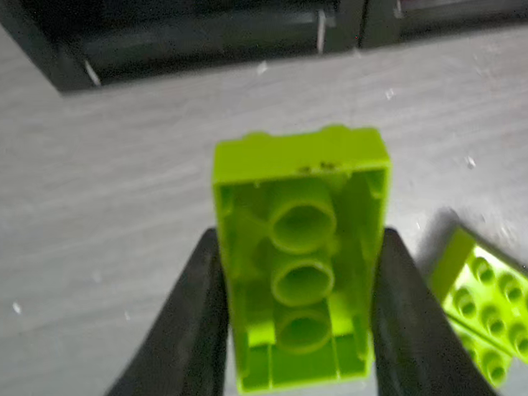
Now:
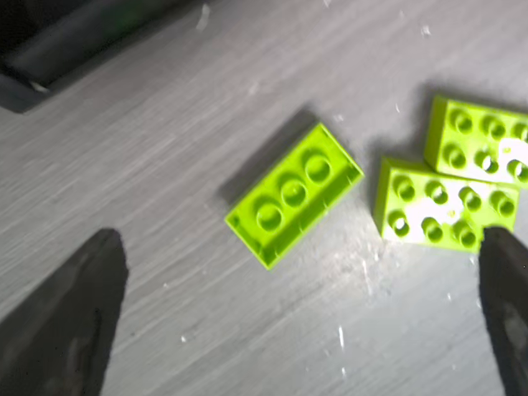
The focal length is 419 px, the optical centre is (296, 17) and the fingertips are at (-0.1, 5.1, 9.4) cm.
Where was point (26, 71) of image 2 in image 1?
[90, 57]
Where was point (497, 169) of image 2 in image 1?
[500, 330]
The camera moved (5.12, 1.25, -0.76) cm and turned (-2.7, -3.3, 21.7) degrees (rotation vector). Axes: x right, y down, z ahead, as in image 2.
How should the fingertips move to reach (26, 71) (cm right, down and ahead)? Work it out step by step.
Match in image 1: (90, 57)
Lens distortion: small
With the camera's turn undone = (90, 57) rotated by (2.7, 3.3, -21.7) degrees = (145, 103)
Parallax in x = 145 - 26 = 119 px
Pixels from centre = 145 - 296 = -151 px
Depth = (focal length · move right - pixels from centre · move ahead) / parallax = (419 · 5.12 - (-151) · (-0.76)) / 119 = (2145.28 - 114.76) / 119 = 2030.52 / 119 = 17.1 cm
Right of the camera = (x - centre x) · depth / focal length = (26 - 296) · 17.1 / 419 = -11.0 cm
Down from the camera = (y - centre y) · depth / focal length = (71 - 17) · 17.1 / 419 = 2.2 cm
From the fingertips = (right, down, depth) - fingertips = (-11.0, 2.2, 17.1) - (-0.1, 5.1, 9.4) = (-10.9, -2.9, 7.7) cm
Between the fingers? no
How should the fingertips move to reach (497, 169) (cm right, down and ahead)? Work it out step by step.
Match in image 1: (500, 330)
Lens distortion: small
With the camera's turn undone = (500, 330) rotated by (2.7, 3.3, -21.7) degrees = (624, 210)
Parallax in x = 624 - 497 = 127 px
Pixels from centre = 624 - 296 = 328 px
Depth = (focal length · move right - pixels from centre · move ahead) / parallax = (419 · 5.12 - 328 · (-0.76)) / 127 = (2145.28 - (-249.28)) / 127 = 2394.56 / 127 = 18.9 cm
Right of the camera ≈ 9.0 cm
Down from the camera ≈ 6.4 cm
From the fingertips = (right, down, depth) - fingertips = (9.0, 6.4, 18.9) - (-0.1, 5.1, 9.4) = (9.1, 1.3, 9.5) cm
Between the fingers? no
